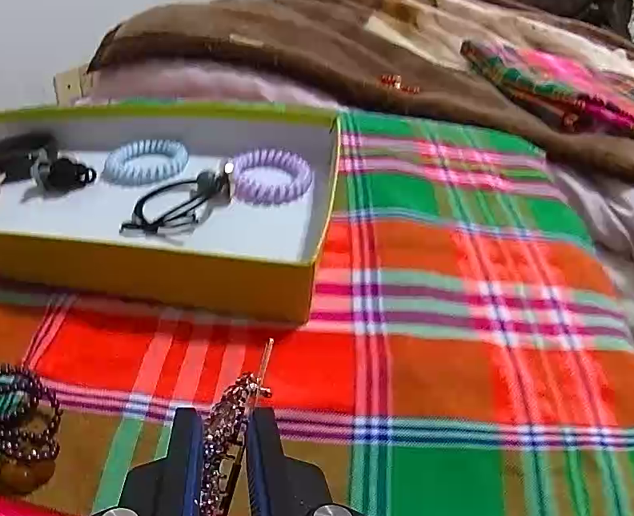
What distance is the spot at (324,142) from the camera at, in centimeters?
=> 30.8 cm
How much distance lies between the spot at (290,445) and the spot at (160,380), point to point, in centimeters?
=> 5.7 cm
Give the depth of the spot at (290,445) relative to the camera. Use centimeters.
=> 16.3 cm
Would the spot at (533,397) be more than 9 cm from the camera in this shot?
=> yes
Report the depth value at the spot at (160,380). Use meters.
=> 0.178 m
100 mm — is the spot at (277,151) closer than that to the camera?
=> no
